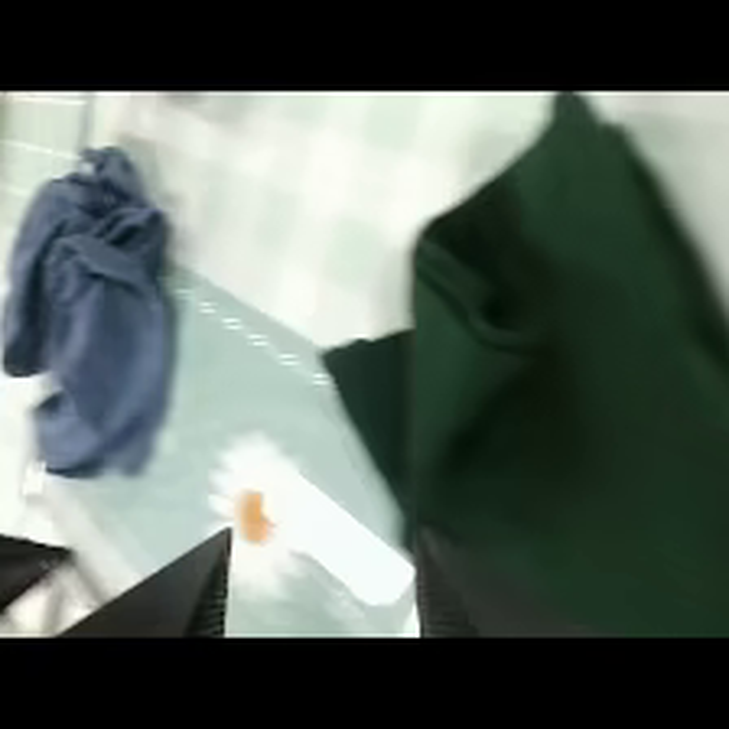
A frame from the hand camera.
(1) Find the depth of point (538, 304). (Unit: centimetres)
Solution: About 35.2 cm.
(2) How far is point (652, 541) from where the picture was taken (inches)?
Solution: About 12.6 in.
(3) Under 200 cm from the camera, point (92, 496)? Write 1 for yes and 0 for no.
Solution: 1
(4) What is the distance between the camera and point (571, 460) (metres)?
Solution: About 0.347 m.
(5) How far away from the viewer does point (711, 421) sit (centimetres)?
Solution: About 29.8 cm.
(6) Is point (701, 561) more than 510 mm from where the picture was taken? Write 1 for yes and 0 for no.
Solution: 0
